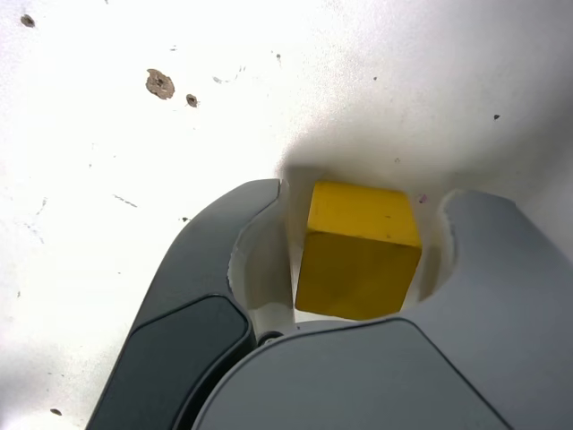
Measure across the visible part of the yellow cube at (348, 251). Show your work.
Real size ≈ 3.8 cm
Opposite edges: (304, 244), (418, 262)
Apparent size = √((418 - 304)² + (262 - 244)²) = 115 px
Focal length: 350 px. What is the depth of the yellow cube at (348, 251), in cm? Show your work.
Distance from the camera = focal length · real size / apparent size = 350 · 3.8 / 115 = 11.6 cm
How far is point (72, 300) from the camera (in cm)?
22.4
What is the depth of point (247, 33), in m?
0.128
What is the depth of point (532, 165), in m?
0.136
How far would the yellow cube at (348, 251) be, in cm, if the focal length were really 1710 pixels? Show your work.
Distance from the camera = focal length · real size / apparent size = 1710 · 3.8 / 115 = 56.5 cm
